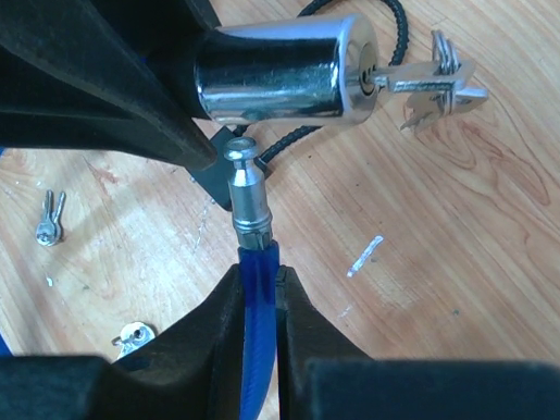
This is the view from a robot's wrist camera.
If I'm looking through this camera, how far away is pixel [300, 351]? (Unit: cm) I'd estimate 8.1 cm.
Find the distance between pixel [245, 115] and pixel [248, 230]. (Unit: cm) ~3.2 cm
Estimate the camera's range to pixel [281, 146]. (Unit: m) I'd estimate 0.243 m.
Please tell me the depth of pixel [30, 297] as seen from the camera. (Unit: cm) 28.2 cm from the camera.
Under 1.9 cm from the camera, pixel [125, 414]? No
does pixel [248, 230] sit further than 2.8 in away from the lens Yes
